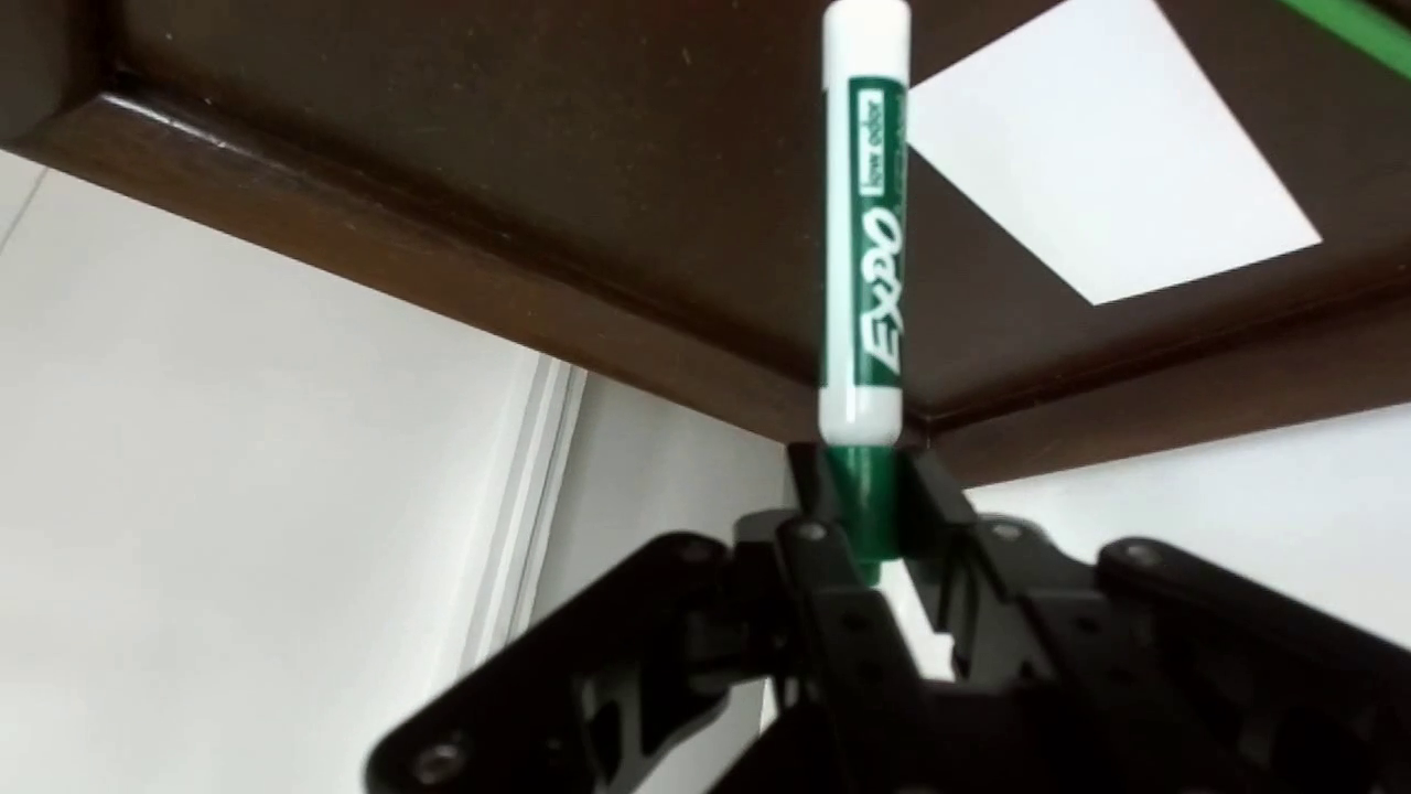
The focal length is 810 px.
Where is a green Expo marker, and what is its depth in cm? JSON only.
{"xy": [864, 442], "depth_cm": 16.0}
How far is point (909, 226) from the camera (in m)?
0.277
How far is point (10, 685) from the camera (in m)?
0.948
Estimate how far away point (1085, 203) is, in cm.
25.1
